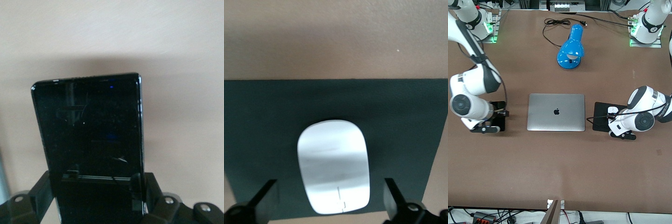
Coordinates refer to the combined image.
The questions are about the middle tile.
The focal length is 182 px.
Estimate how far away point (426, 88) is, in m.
0.15
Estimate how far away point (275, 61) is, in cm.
13.2
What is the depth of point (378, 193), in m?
0.20
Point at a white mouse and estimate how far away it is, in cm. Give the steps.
Location: (333, 163)
Endpoints: (300, 172), (368, 161)
Span in the image = sqrt((368 - 300)**2 + (172 - 161)**2) = 69 px
Physical span ~ 5.8 cm
Depth = focal length * physical span / span in the image = 182 * 5.8 / 69 = 15.3 cm
